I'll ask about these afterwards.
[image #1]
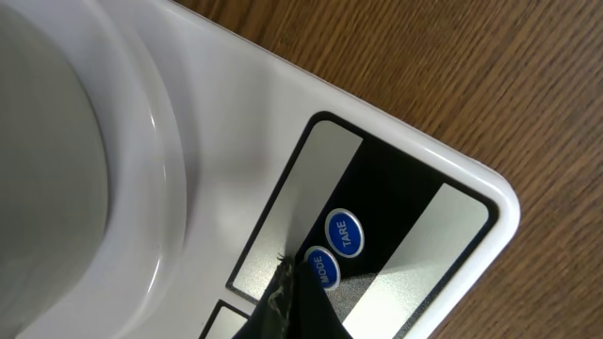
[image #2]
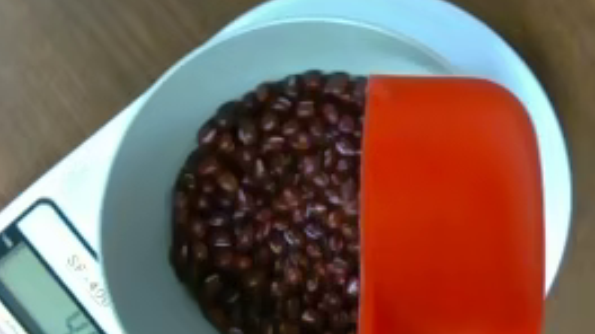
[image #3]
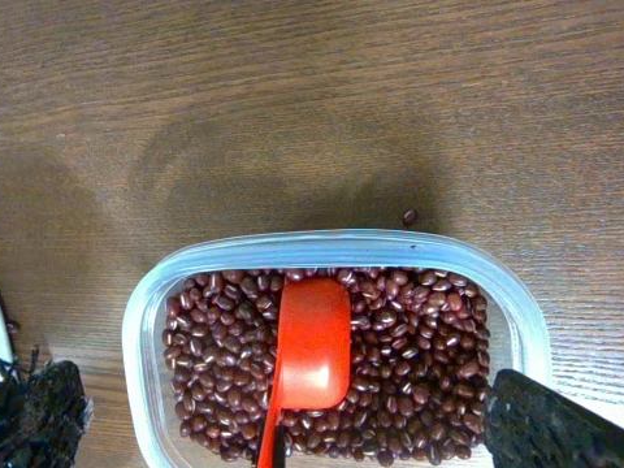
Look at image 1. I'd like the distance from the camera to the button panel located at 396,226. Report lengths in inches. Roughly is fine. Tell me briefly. Depth: 3 in.
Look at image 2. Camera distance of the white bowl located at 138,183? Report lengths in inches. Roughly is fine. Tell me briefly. Around 9 in.
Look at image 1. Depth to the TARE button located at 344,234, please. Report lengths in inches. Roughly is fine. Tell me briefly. Estimated at 4 in.
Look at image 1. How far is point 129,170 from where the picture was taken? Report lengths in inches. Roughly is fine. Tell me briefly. 3 in, roughly.
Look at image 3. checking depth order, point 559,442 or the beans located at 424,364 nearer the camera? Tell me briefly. I'd say point 559,442.
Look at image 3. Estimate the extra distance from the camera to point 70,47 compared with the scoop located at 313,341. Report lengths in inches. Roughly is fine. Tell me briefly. About 3 in further away.
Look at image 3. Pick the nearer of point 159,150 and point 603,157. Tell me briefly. Point 603,157 is the nearer one.
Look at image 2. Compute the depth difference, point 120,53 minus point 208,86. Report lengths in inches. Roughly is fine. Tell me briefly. The gap is 3 in.
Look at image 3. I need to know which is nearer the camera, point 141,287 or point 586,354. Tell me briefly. point 141,287
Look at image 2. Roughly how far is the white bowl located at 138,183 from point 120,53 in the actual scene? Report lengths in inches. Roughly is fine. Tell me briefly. 3 in or so.
